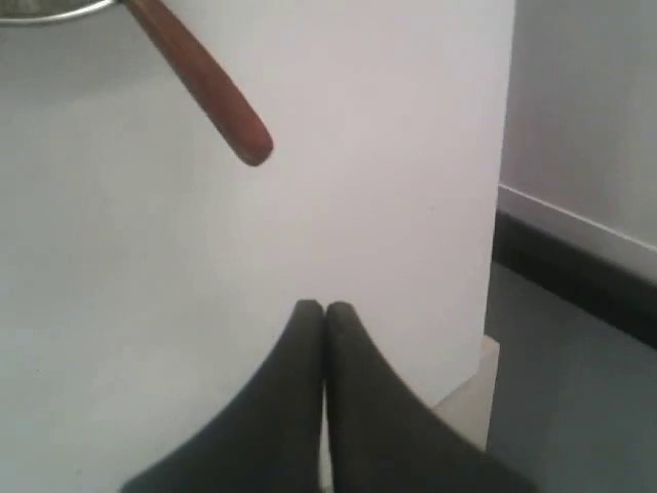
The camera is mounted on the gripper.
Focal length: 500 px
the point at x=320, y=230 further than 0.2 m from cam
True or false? True.
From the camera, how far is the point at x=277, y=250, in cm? 34.2
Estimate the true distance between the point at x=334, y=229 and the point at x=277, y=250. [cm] 4.8
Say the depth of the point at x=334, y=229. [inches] 14.5
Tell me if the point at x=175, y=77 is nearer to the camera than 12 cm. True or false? False.
